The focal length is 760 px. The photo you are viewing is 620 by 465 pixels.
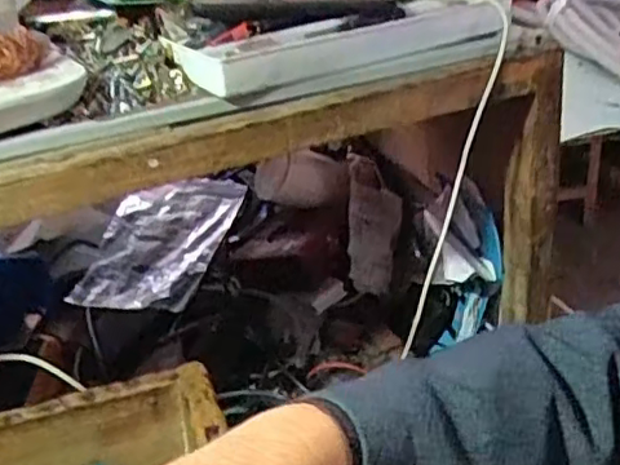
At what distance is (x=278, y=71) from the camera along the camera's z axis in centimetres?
53.6

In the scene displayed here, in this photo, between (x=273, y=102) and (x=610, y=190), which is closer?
(x=273, y=102)

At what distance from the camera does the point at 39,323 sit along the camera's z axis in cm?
83.1

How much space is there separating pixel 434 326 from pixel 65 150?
1.522ft

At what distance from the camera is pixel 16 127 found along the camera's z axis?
502 millimetres

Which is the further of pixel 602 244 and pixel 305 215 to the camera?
pixel 602 244

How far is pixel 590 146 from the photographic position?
177.2 cm

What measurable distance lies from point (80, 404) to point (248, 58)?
25.4 centimetres

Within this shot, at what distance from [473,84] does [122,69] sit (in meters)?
0.26

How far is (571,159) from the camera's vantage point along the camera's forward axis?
1.77 m

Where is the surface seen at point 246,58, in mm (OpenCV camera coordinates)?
(-44, -120, 529)

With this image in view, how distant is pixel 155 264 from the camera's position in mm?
850

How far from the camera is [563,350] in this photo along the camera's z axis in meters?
0.35

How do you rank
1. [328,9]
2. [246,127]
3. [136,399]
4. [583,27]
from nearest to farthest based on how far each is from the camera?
[136,399]
[246,127]
[328,9]
[583,27]

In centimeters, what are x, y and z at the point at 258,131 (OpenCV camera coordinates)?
(-3.5, -7.0, 52.5)

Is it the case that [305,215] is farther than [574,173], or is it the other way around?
[574,173]

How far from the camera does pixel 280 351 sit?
0.84 m

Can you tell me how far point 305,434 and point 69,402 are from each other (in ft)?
0.73

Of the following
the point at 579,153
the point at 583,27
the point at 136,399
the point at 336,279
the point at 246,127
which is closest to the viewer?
the point at 136,399

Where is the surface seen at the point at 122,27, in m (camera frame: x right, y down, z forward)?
(-0.150, -0.164, 0.615)

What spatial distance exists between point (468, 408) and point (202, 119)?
299 mm

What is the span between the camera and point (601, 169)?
71.42 inches

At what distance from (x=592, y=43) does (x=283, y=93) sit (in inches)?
66.31
